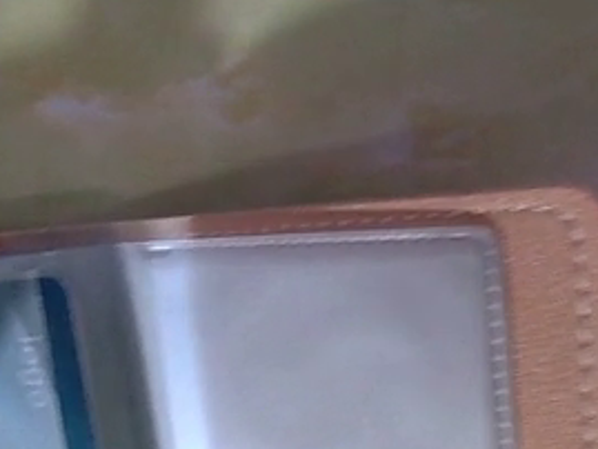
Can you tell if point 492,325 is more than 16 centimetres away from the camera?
no
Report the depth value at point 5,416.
about 13.7 centimetres
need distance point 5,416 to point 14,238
about 2.9 centimetres
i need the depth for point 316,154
about 12.7 centimetres
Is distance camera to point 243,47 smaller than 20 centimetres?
yes
